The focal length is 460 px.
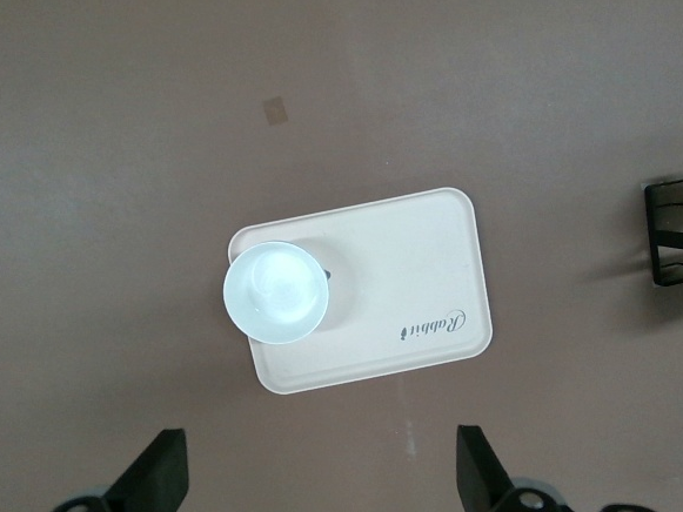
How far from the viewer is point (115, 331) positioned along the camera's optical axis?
22.94 inches

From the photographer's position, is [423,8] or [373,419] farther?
[373,419]

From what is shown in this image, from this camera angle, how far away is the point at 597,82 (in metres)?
0.541

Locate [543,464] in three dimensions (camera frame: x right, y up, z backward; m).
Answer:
(0.276, -0.285, -0.606)

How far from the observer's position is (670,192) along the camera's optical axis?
553 millimetres

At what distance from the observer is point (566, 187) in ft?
1.830

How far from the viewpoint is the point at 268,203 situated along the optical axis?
56.1 cm

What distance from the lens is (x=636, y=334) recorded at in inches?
22.91

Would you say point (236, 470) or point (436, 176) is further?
point (236, 470)

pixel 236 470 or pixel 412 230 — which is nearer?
pixel 412 230

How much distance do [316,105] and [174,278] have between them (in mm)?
277

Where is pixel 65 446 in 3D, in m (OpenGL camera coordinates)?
(-0.366, -0.253, -0.603)

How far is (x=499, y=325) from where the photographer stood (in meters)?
0.581

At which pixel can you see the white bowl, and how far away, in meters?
[276, 291], 0.559 meters

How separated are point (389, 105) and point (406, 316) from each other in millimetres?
261

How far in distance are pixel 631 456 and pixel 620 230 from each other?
0.312 meters

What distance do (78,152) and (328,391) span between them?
428 mm

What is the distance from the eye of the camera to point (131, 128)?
550mm
